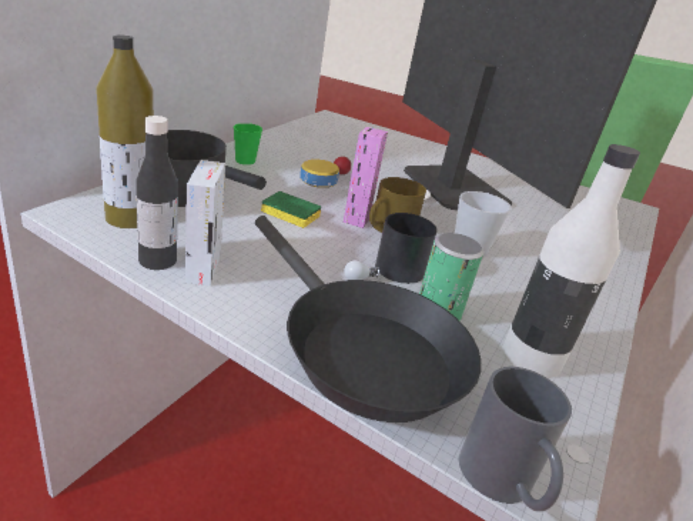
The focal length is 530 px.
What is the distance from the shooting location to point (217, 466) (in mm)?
1474

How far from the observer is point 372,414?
23.69 inches

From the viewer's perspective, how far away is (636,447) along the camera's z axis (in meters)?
0.870

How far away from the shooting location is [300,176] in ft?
3.784

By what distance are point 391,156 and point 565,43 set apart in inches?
20.37

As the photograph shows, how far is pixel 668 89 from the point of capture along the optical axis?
222.5 cm

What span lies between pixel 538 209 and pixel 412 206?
15.19 inches

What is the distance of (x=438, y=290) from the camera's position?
0.763 m

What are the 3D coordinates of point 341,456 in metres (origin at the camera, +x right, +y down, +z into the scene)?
(-0.022, 0.569, 1.593)

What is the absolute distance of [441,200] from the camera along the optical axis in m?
1.154

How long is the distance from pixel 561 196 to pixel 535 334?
35.3 cm

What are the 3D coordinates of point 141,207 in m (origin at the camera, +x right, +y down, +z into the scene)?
(-0.297, -0.076, 0.727)

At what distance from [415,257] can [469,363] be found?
0.701 ft

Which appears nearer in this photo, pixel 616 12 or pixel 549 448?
pixel 549 448

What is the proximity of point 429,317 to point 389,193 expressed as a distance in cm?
28.8

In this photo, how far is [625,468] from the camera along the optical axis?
88.0cm

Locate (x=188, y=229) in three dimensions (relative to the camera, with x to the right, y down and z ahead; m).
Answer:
(-0.223, -0.044, 0.718)

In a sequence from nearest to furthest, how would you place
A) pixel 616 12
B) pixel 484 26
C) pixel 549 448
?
pixel 549 448 < pixel 616 12 < pixel 484 26

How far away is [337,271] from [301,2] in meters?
0.896

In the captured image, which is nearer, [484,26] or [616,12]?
[616,12]

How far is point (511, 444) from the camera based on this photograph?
526 mm

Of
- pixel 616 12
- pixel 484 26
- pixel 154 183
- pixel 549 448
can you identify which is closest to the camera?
pixel 549 448

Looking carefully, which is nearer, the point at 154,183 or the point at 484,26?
the point at 154,183
